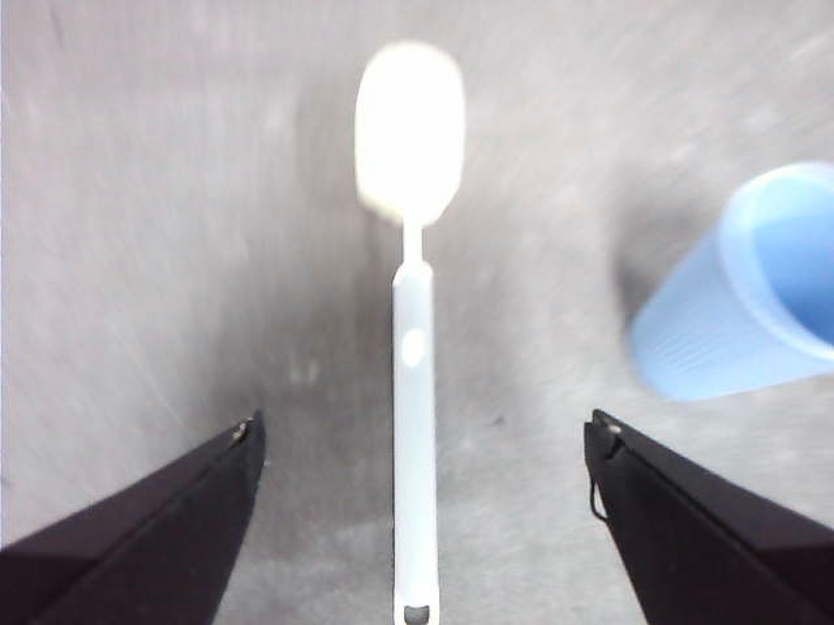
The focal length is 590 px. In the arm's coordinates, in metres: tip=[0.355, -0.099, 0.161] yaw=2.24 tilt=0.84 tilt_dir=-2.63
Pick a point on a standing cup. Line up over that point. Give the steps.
Standing cup: at (749, 294)
Where the gripper would land: (372, 525)
Error right in the image ≈ 0.126 m
Error up in the image ≈ 0.067 m
Image right, in the arm's axes = (cos(yaw), sin(yaw)) = (cos(2.24), sin(2.24)) = (-0.620, 0.784)
Image up, in the arm's axes = (-sin(yaw), cos(yaw)) = (-0.784, -0.620)
Move = error right × image right + error up × image up = 0.126 × (-0.620, 0.784) + 0.067 × (-0.784, -0.620) = (-0.131, 0.057) m
Goal = tip + move = (0.355, -0.099) + (-0.131, 0.057) = (0.224, -0.042) m
Length of the move = √((-0.131)² + 0.057²) = 0.143 m
Lined up before the move (within 0.02 m)? 0.143 ≥ 0.02, so no
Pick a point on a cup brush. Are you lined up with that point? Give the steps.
Cup brush: at (413, 391)
Where the gripper would land: (372, 525)
Error right in the image ≈ 0.017 m
Error up in the image ≈ 0.062 m
Image right, in the arm's axes = (cos(yaw), sin(yaw)) = (cos(2.24), sin(2.24)) = (-0.620, 0.784)
Image up, in the arm's axes = (-sin(yaw), cos(yaw)) = (-0.784, -0.620)
Move = error right × image right + error up × image up = 0.017 × (-0.620, 0.784) + 0.062 × (-0.784, -0.620) = (-0.059, -0.025) m
Goal = tip + move = (0.355, -0.099) + (-0.059, -0.025) = (0.296, -0.124) m
Length of the move = √((-0.059)² + (-0.025)²) = 0.064 m
Lined up (within 0.02 m)? 0.064 ≥ 0.02, so no
